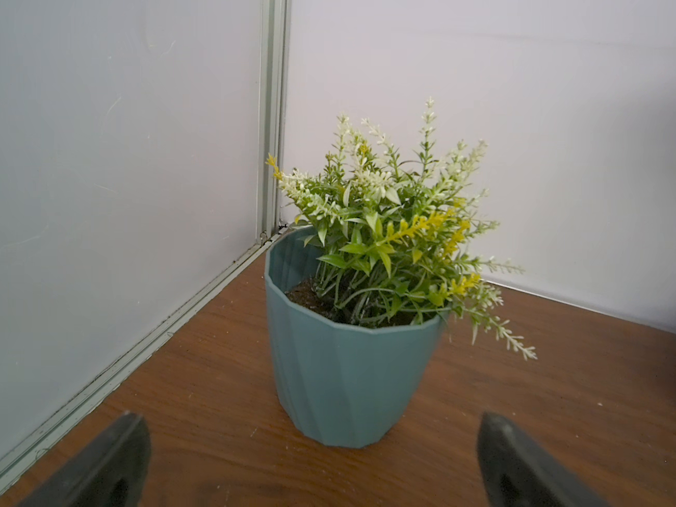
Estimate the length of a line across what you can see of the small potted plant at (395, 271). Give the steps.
True size ≈ 13.0 cm
Opposite edges: (266, 299), (471, 256)
Size in pixels = sqrt((471 - 266)^2 + (299 - 256)^2) = 209 px
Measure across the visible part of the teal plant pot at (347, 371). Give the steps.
True size ≈ 11.6 cm
Opposite edges: (266, 305), (409, 400)
Size in pixels = sqrt((409 - 266)^2 + (400 - 305)^2) = 172 px
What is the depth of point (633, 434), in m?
0.294
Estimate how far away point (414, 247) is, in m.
0.203
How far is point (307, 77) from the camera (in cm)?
52.3
